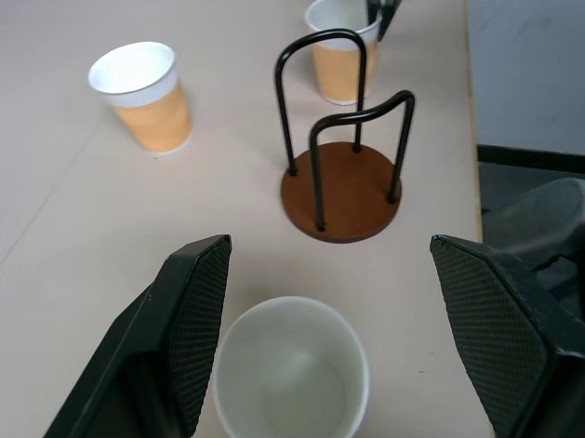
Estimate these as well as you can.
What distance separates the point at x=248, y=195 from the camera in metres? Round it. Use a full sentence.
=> The point at x=248, y=195 has a depth from the camera of 0.34 meters.
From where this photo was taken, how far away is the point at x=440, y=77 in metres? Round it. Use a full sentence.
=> The point at x=440, y=77 sits 0.39 meters from the camera.
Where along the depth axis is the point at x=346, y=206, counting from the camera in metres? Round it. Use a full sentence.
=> The camera is separated from the point at x=346, y=206 by 0.31 meters.
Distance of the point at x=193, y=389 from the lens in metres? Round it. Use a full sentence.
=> In camera coordinates, the point at x=193, y=389 has a depth of 0.07 meters.
